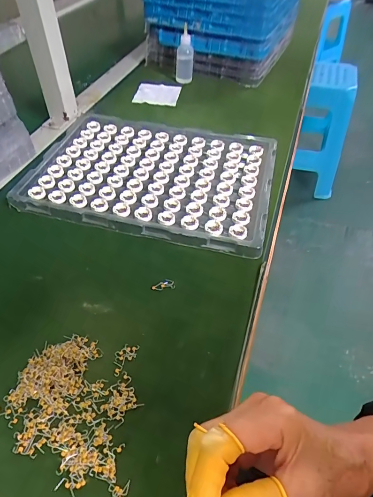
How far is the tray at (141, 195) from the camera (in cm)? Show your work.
Endpoints: (8, 193), (265, 229)
Actual size ≈ 39.6 cm
Size in pixels = √((265 - 8)² + (229 - 193)²) = 260 px
Focal length ≈ 330 px
Depth = focal length × actual size / size in pixels = 330 × 39.6 / 260 = 50.3 cm
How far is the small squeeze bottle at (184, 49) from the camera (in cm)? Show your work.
Endpoints: (185, 22), (183, 84)
Actual size ≈ 13.3 cm
Size in pixels = √((185 - 183)² + (84 - 22)²) = 62 px
Depth = focal length × actual size / size in pixels = 330 × 13.3 / 62 = 70.8 cm
